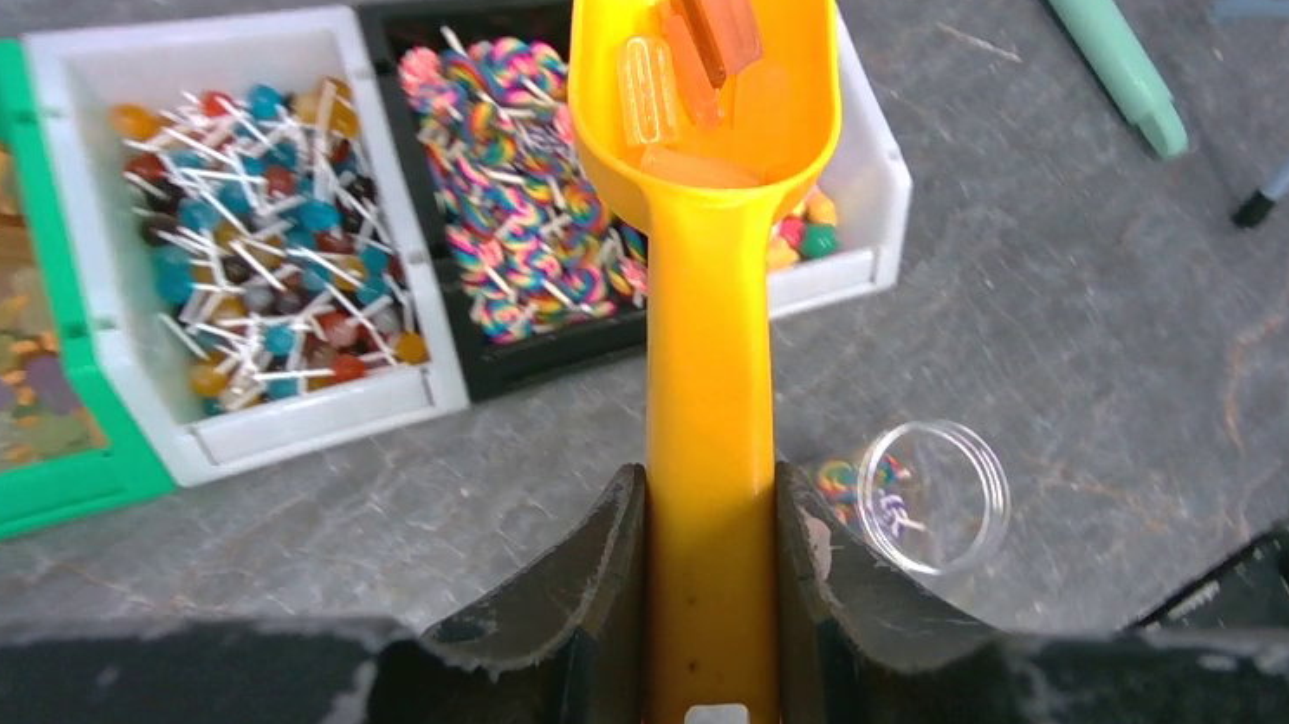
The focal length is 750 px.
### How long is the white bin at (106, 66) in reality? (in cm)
Around 18.8 cm

